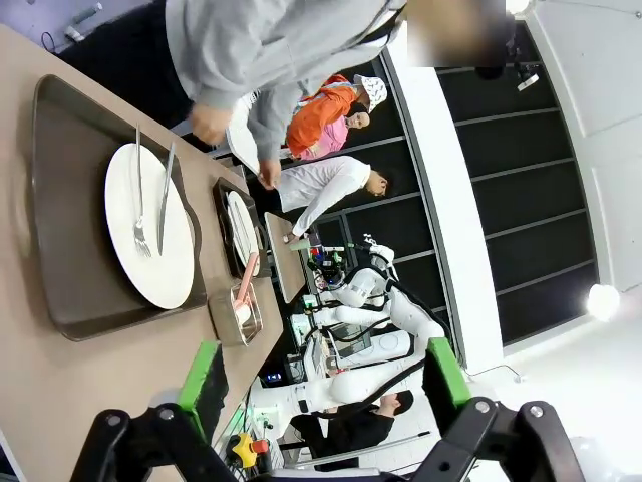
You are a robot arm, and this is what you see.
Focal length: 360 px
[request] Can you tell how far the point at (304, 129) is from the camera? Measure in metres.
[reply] 2.03
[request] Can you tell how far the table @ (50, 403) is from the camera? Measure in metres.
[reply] 0.24
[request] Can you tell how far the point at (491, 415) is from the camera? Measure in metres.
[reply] 0.10
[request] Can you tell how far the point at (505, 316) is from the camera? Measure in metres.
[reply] 4.56
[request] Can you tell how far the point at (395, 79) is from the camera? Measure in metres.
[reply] 4.53
